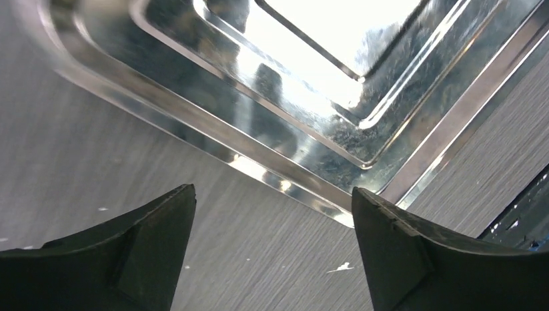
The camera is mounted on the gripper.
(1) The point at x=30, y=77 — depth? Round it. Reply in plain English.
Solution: Along the camera's viewing axis, the point at x=30, y=77 is 15cm out.
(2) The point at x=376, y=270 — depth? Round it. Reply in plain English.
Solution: Along the camera's viewing axis, the point at x=376, y=270 is 11cm out.
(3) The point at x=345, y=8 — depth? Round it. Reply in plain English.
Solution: Along the camera's viewing axis, the point at x=345, y=8 is 16cm out.
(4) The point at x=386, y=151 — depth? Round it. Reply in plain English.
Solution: Along the camera's viewing axis, the point at x=386, y=151 is 20cm out.
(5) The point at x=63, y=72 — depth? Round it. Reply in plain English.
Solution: Along the camera's viewing axis, the point at x=63, y=72 is 15cm out.
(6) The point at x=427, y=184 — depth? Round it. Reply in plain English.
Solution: Along the camera's viewing axis, the point at x=427, y=184 is 22cm out.
